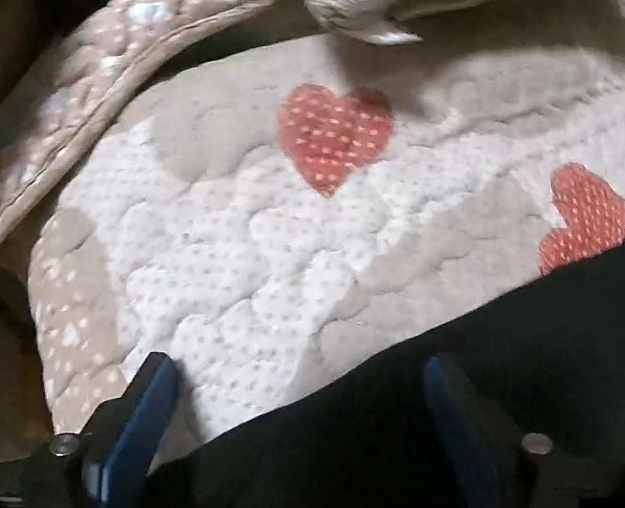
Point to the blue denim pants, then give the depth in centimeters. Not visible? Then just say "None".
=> None
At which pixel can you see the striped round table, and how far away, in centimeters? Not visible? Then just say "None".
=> None
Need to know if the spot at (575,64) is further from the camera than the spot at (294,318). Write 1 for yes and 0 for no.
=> 1
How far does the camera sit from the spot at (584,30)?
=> ~21.6 cm
